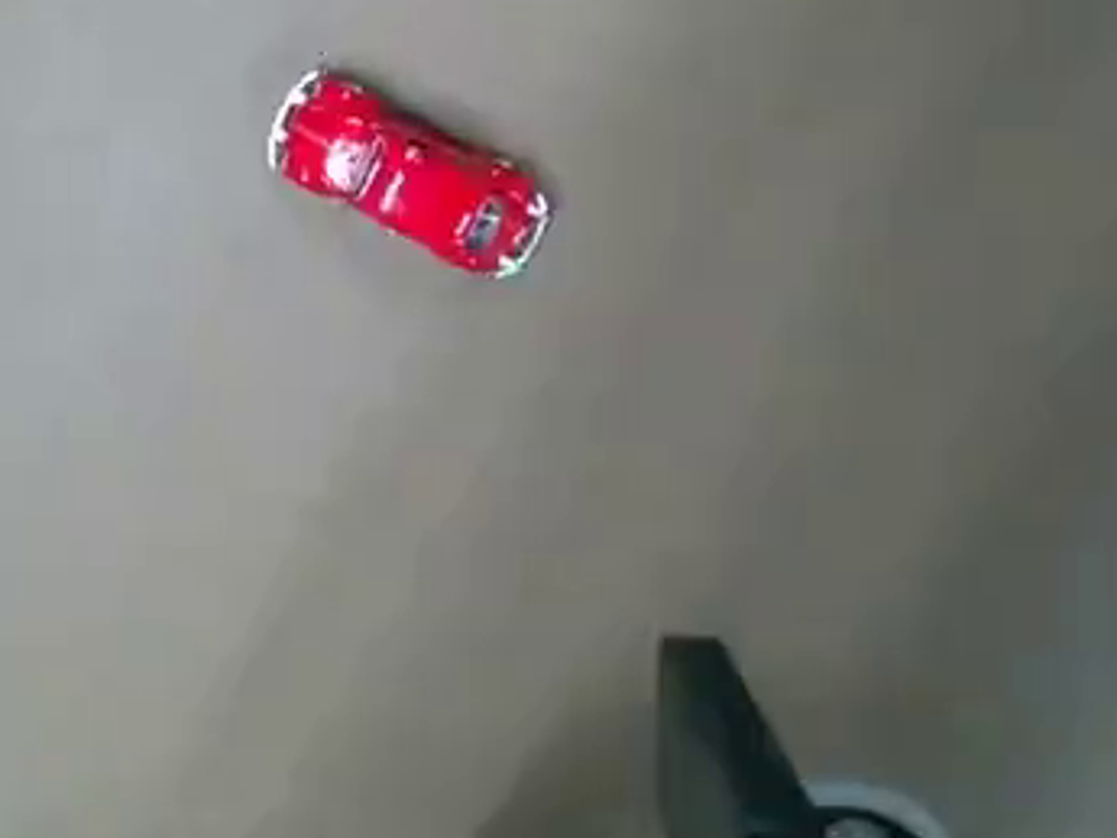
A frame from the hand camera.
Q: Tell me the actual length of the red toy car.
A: That's around 11.9 centimeters.
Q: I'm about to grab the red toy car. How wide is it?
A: Around 4.3 centimeters across.
